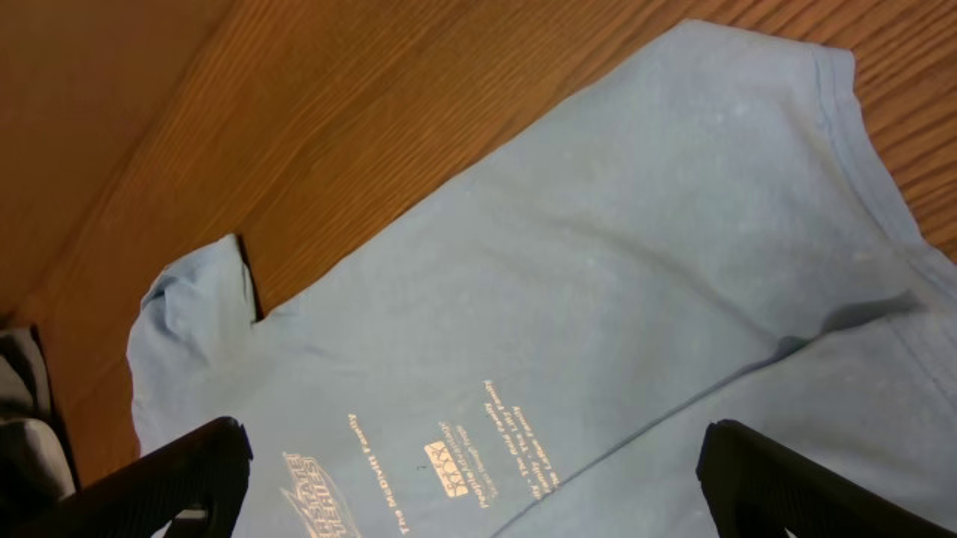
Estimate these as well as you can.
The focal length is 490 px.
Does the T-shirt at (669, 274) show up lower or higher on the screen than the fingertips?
Higher.
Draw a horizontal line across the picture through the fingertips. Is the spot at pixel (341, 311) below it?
No.
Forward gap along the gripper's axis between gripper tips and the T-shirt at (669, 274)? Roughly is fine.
About 0.18 meters.
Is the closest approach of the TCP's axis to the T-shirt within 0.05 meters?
No.
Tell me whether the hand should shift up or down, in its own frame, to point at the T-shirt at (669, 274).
Down.
